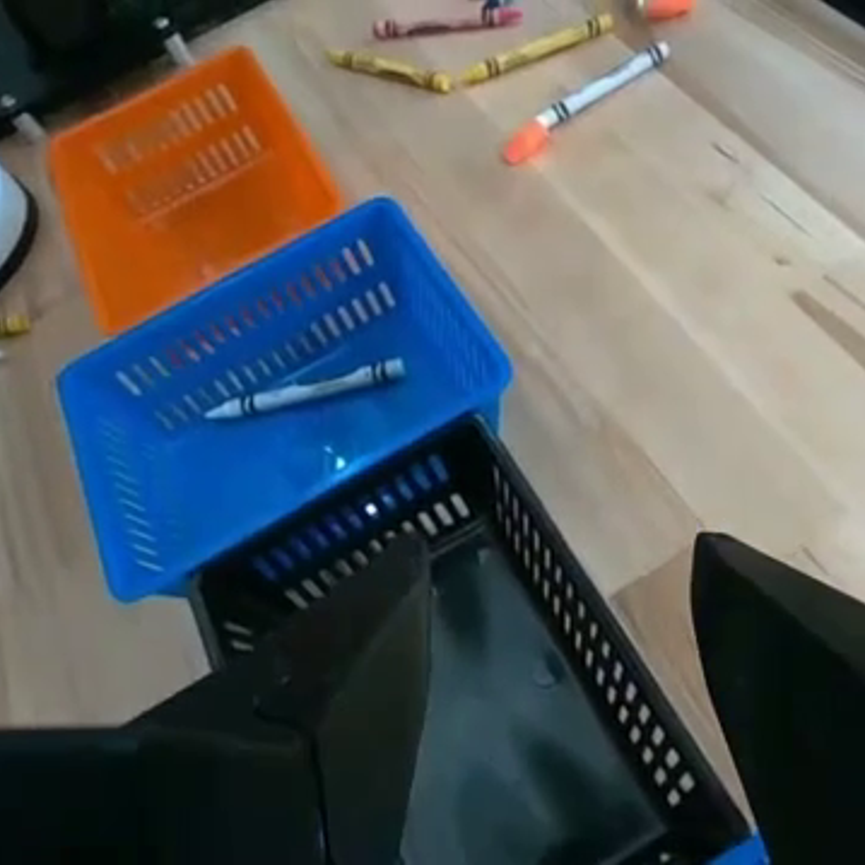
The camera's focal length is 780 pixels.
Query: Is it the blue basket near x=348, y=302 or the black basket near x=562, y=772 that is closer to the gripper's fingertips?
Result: the black basket
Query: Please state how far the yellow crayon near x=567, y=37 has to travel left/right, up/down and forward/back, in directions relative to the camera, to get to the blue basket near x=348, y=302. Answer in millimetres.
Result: left by 105 mm, down by 164 mm, back by 90 mm
